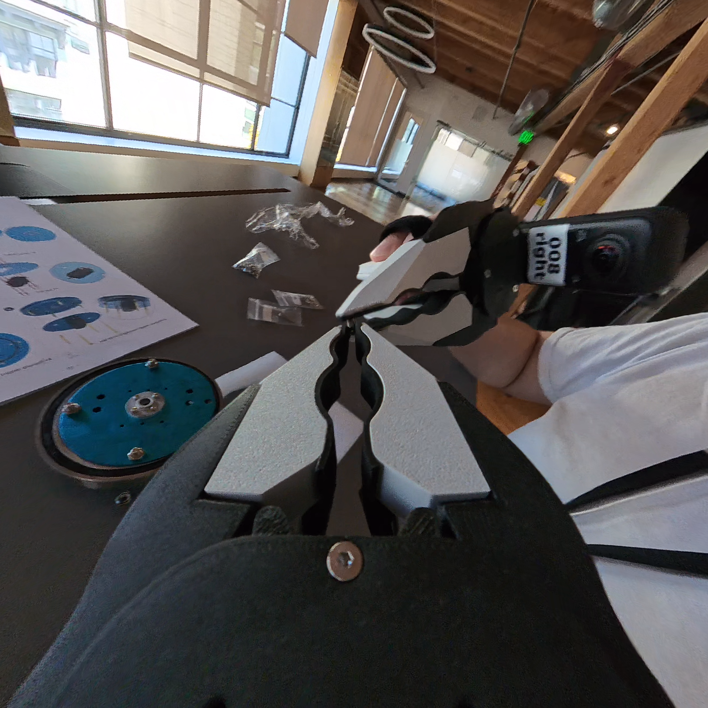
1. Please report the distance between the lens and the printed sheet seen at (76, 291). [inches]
10.8 inches
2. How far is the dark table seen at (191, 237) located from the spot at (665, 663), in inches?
23.8 inches
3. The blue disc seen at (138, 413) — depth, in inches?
7.1 inches
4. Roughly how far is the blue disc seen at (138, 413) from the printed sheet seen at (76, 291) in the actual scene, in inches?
7.1 inches
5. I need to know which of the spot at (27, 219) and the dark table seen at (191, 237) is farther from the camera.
the dark table seen at (191, 237)
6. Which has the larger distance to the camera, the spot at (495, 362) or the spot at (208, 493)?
the spot at (495, 362)
